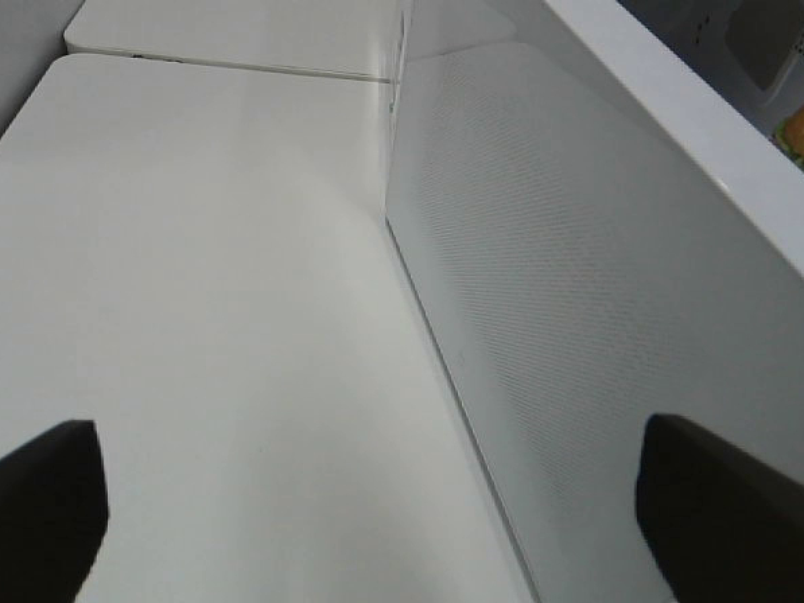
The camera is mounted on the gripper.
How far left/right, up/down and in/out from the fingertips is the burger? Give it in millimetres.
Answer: 269 mm right, 16 mm up, 328 mm forward
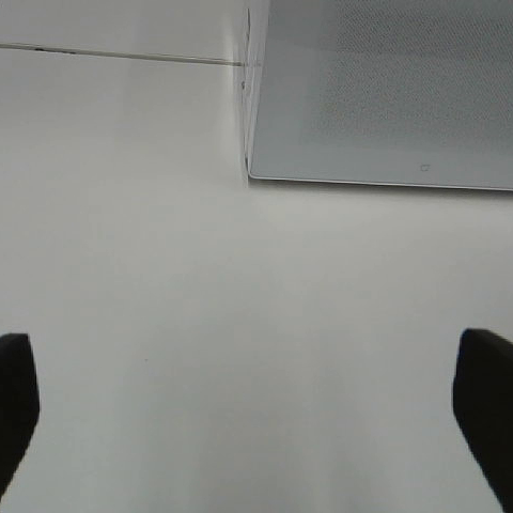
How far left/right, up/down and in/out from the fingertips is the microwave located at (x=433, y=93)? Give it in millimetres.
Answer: 152 mm right, 26 mm up, 332 mm forward
